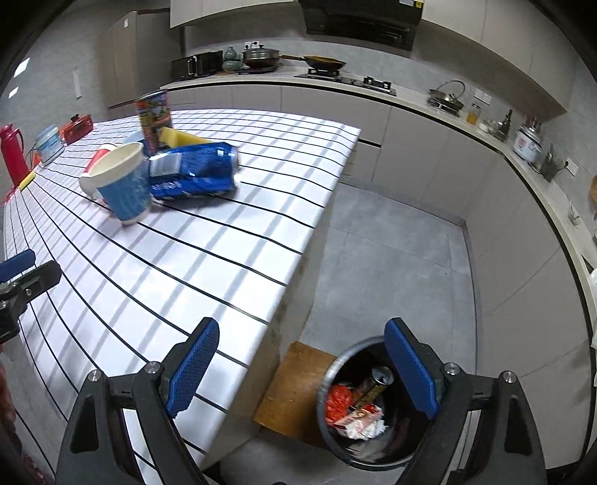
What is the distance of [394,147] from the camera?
139.3 cm

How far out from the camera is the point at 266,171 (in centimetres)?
30.7

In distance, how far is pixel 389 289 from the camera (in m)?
1.220

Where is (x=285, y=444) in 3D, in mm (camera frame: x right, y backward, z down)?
(-62, -716, 780)

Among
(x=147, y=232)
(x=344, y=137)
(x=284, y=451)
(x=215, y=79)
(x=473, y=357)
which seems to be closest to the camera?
(x=147, y=232)

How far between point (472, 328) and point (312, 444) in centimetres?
121.6

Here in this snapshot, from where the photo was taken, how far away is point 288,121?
0.448 m

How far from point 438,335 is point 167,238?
1.313m

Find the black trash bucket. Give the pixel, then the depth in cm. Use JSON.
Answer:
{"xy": [373, 410], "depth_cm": 45.1}

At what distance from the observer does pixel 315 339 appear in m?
1.030

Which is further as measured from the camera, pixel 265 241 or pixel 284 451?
pixel 284 451

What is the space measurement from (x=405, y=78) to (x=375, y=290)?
69.03 inches

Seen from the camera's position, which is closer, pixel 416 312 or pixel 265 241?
pixel 265 241

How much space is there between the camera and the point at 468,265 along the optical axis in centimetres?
137.2

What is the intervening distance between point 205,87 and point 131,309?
2068 mm

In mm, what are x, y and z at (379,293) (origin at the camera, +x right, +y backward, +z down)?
(434, -1201, 203)

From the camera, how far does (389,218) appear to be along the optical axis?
5.220 feet

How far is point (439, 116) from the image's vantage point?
1.091 metres
